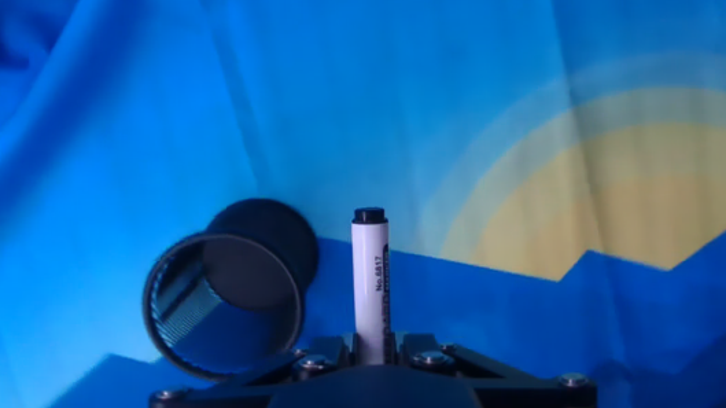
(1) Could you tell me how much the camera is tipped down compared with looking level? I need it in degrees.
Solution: 77°
